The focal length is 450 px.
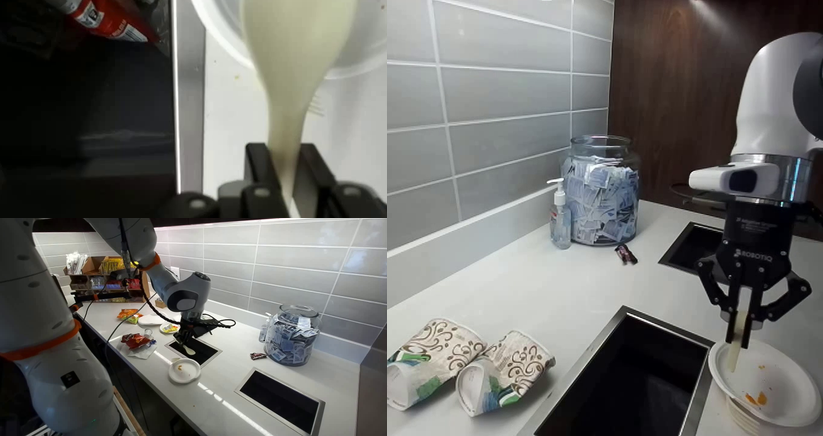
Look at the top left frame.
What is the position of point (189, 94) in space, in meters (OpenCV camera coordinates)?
(-0.002, -0.008, 0.271)

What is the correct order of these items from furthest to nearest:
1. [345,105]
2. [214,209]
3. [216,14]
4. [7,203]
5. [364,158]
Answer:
[7,203] > [364,158] > [345,105] > [216,14] > [214,209]

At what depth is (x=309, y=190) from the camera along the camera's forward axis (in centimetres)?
14.6

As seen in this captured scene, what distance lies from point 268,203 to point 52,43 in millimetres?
532

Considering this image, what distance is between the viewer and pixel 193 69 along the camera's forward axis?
261 millimetres

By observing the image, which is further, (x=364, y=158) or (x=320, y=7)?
(x=364, y=158)

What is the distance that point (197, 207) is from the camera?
11.6 centimetres

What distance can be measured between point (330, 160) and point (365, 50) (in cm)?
9.2

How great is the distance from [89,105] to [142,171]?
103 millimetres

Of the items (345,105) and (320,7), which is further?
(345,105)

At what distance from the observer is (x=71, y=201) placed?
0.378 meters

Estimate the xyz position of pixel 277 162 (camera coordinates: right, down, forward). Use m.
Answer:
(0.030, 0.019, 0.162)

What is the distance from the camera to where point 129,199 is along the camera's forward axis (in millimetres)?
380

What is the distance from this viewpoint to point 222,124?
286 millimetres

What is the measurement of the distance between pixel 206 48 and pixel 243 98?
0.136 feet

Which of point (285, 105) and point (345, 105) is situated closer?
point (285, 105)

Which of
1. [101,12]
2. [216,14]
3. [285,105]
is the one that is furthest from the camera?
[101,12]

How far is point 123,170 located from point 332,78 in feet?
1.146

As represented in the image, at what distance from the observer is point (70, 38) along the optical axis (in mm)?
597

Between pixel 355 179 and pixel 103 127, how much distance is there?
30.6 cm

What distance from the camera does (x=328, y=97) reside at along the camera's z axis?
28.0 cm

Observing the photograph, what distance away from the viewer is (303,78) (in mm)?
161

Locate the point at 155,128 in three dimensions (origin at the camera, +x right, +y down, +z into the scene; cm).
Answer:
(-4.5, 2.3, 53.1)
